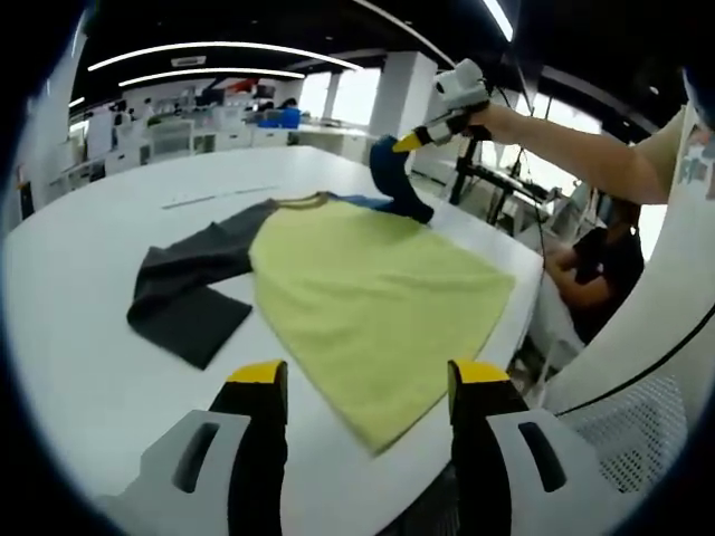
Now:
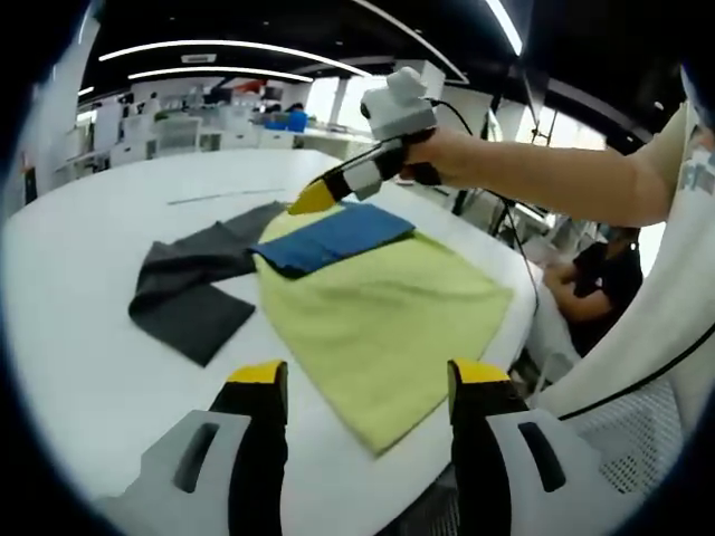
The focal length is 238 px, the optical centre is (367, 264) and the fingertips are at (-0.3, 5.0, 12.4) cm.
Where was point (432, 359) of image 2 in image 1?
[432, 352]
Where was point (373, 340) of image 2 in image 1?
[372, 335]
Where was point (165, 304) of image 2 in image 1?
[163, 308]
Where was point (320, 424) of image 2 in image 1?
[319, 423]
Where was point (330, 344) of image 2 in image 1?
[328, 342]
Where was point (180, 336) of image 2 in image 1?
[178, 340]
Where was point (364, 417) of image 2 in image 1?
[363, 414]
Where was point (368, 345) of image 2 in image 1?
[366, 341]
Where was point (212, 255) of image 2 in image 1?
[208, 256]
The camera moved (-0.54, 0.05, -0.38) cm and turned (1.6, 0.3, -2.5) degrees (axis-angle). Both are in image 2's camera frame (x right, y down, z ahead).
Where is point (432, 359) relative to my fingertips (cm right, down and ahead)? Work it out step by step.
Match in image 1: (432, 352)
Lens distortion: small
Corrected for the turn = (432, 352) rotated by (-1.6, -0.3, 2.5) degrees = (427, 362)
Shift in x = 427 − 432 = -5 px, too small to triangulate
Depth by eye ≈ 21.9 cm
Right of the camera ≈ 6.6 cm
Down from the camera ≈ 9.5 cm
From the fingertips = (right, down, depth) − fingertips = (6.6, 9.5, 21.9) − (-0.3, 5.0, 12.4) = (6.9, 4.5, 9.5) cm
Is that point where the fingertips would close? no
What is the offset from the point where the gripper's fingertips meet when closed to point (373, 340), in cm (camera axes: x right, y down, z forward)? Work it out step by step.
Match in image 1: (372, 335)
Lens distortion: small
Corrected for the turn = (372, 335) rotated by (-1.6, -0.3, 2.5) degrees = (368, 342)
Shift in x = 368 − 373 = -5 px, too small to triangulate
Depth by eye ≈ 22.5 cm
Right of the camera ≈ 0.6 cm
Down from the camera ≈ 7.4 cm
From the fingertips = (right, down, depth) − fingertips = (0.6, 7.4, 22.5) − (-0.3, 5.0, 12.4) = (0.9, 2.4, 10.1) cm
Is that point where the fingertips would close? no
